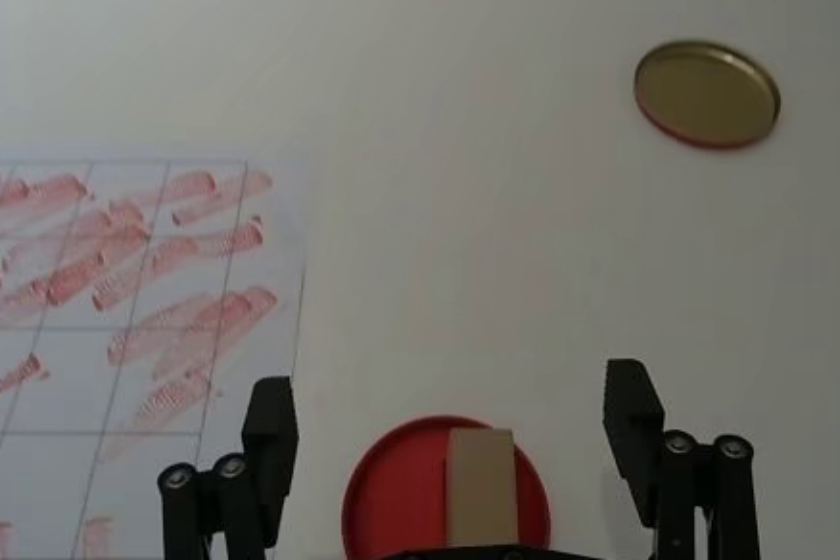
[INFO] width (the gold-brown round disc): 0.065 metres
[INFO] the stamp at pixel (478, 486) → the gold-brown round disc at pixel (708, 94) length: 0.211 metres
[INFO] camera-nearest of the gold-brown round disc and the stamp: The stamp
